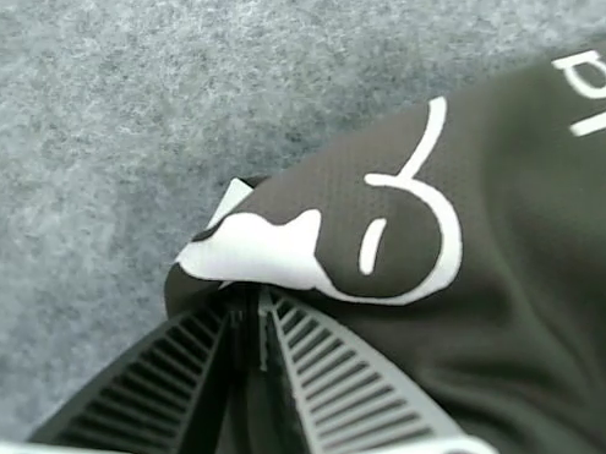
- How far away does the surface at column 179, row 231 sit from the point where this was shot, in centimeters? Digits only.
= 14.4
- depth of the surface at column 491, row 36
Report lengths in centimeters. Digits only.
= 16.8
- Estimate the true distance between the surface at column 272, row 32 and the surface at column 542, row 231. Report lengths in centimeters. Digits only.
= 9.1
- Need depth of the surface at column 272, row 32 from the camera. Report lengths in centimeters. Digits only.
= 16.0
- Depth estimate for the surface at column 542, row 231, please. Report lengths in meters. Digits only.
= 0.124
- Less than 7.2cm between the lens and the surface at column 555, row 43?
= no
